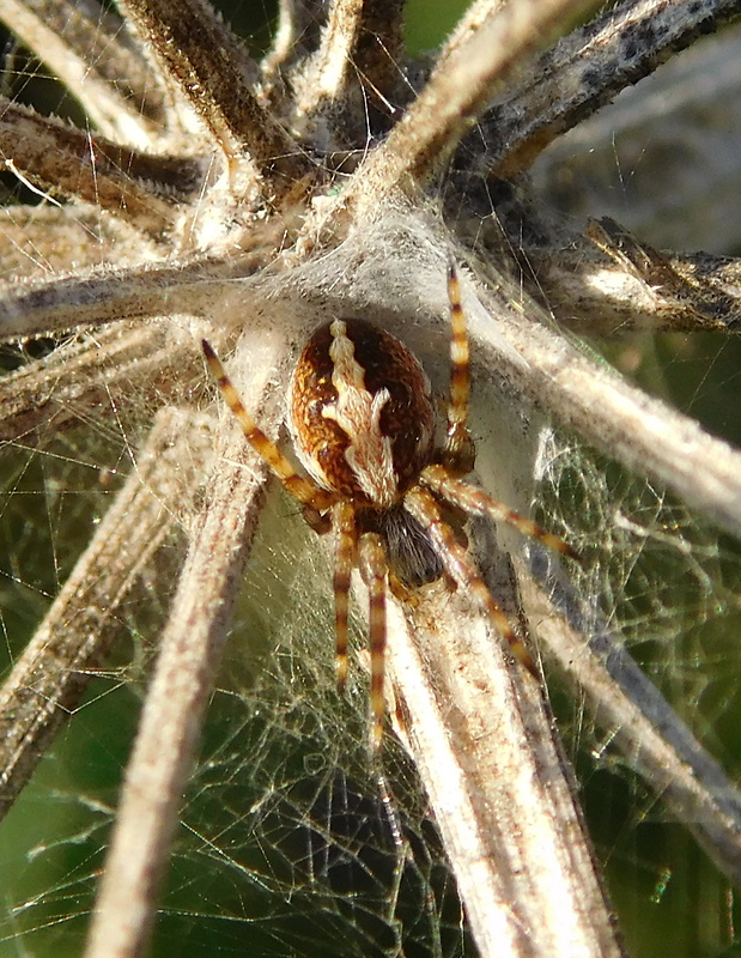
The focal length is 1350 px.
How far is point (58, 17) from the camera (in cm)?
5.1
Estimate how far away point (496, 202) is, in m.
0.049
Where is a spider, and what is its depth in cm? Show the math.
Position in the image: (382, 474)
Opposite edges: (335, 320), (378, 744)
Size in pixels = √((378 - 335)² + (744 - 320)²) = 426 px
True size ≈ 1.6 cm
Depth = focal length · true size / size in pixels = 1350 · 1.6 / 426 = 5.1 cm
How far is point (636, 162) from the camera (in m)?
0.059
